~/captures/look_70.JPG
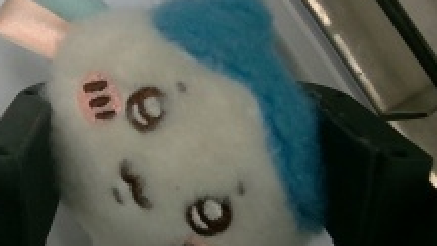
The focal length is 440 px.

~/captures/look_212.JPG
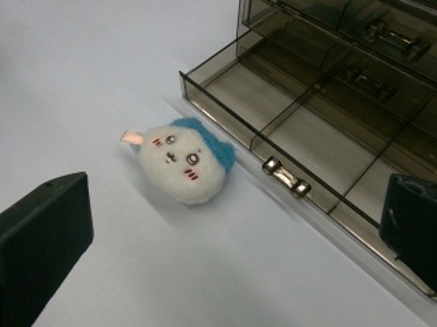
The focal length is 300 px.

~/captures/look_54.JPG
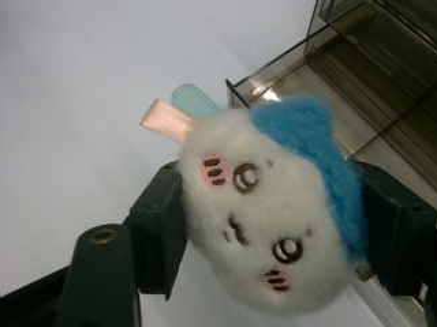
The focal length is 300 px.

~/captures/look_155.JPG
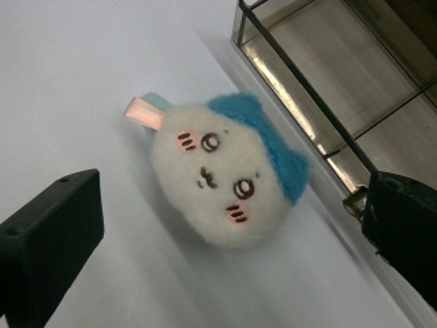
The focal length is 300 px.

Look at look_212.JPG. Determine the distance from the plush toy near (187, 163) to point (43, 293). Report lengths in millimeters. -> I'd say 127 mm.
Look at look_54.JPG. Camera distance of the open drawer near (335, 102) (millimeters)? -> Maybe 196 mm.
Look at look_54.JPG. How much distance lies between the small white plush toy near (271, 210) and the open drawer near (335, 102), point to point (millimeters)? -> Estimated: 159 mm.
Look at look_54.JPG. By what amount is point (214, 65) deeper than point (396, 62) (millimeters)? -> 67 mm more distance.
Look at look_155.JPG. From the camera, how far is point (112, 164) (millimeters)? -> Point (112, 164) sits about 142 mm away.
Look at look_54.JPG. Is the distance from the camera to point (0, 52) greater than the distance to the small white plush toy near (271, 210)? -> yes
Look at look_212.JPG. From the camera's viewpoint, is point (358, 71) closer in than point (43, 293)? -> no
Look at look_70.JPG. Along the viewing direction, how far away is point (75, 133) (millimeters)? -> Point (75, 133) sits about 69 mm away.
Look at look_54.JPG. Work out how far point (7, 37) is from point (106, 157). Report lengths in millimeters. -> Estimated: 135 mm.
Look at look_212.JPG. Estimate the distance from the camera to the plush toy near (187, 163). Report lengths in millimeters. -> That's 185 mm.
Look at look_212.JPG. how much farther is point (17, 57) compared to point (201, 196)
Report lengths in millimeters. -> About 94 mm.
